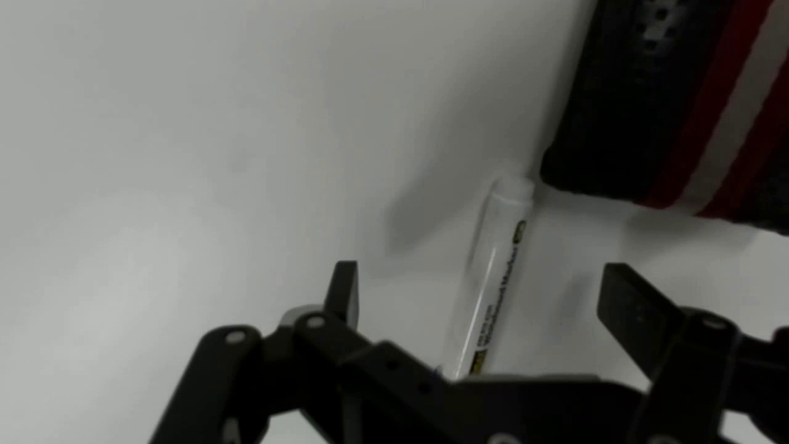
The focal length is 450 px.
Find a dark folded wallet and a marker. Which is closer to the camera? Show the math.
Dark folded wallet: at (648, 117), depth ≈ 13.2 cm
Marker: at (494, 266), depth ≈ 16.7 cm
Depths: 13.2 < 16.7
Answer: dark folded wallet
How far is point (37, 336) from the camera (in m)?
0.200
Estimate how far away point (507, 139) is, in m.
0.159
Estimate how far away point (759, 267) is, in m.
0.176
